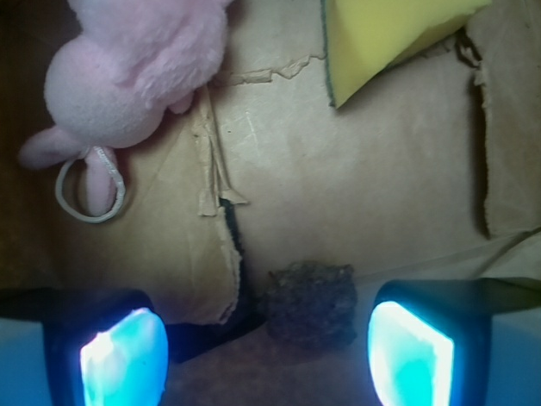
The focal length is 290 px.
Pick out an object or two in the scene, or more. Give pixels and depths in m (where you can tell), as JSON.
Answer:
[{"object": "pale ring", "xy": [89, 188]}, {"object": "pink plush toy", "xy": [133, 74], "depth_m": 0.079}, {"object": "small rough brown-grey speckled rock", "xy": [308, 302], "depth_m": 0.098}, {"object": "yellow sponge", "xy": [392, 34], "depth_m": 0.085}]

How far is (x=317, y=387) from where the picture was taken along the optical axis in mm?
112

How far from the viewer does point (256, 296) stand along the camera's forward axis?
4.78 inches

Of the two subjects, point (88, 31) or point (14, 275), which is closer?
point (88, 31)

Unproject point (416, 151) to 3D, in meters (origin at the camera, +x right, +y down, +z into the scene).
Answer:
(0.060, -0.021, 0.117)

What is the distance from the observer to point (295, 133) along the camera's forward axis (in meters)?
0.115

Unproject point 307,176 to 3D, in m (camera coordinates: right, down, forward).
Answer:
(0.015, -0.011, 0.117)

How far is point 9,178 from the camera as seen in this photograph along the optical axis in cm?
10.9

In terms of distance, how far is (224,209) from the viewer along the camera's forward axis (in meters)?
0.114

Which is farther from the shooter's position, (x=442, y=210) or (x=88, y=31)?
(x=442, y=210)

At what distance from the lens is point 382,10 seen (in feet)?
0.275

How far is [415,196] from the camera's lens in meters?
0.119

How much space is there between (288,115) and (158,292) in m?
0.093

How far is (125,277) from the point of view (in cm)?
11.9

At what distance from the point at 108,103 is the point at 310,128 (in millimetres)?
72

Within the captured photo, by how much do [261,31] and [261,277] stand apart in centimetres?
10.0

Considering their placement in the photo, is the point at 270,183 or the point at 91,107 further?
the point at 270,183

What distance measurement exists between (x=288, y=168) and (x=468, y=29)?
0.292ft
